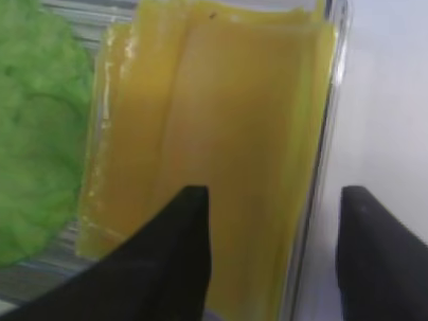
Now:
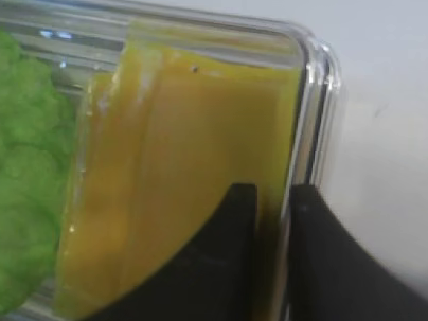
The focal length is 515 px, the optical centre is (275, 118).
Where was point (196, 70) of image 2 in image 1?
[214, 16]
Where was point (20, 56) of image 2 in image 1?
[38, 11]
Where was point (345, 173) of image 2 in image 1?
[350, 117]
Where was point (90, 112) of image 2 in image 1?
[109, 64]
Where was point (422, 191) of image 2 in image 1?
[421, 131]
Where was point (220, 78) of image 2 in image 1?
[238, 23]
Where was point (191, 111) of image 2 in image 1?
[210, 55]
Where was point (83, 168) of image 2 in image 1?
[104, 115]
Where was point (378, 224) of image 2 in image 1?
[381, 163]
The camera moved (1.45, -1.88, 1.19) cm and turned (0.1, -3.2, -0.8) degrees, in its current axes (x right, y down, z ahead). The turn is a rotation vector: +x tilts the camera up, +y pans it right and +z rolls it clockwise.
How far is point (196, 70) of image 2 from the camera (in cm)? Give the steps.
In image 1: (214, 16)
Lens distortion: small
Without the rotation = (214, 16) rotated by (-0.1, 3.2, 0.8) degrees = (244, 17)
Shift in y = 17 - 70 = -53 px
Pixels from centre = 17 - 118 = -101 px
Depth = (focal length × move down - pixels from centre × move ahead) / shift = (515 × (-1.88) - (-101) × 1.19) / (-53) = (-968.2 - (-120.19)) / (-53) = -848.01 / (-53) = 16.0 cm
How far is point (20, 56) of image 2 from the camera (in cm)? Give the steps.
In image 1: (38, 11)
Lens distortion: small
Without the rotation = (38, 11) rotated by (-0.1, 3.2, 0.8) degrees = (74, 11)
Shift in x = 74 - 20 = 54 px
Pixels from centre = 74 - 275 = -201 px
Depth = (focal length × move right - pixels from centre × move ahead) / shift = (515 × 1.45 - (-201) × 1.19) / 54 = (746.75 - (-239.19)) / 54 = 985.94 / 54 = 18.3 cm
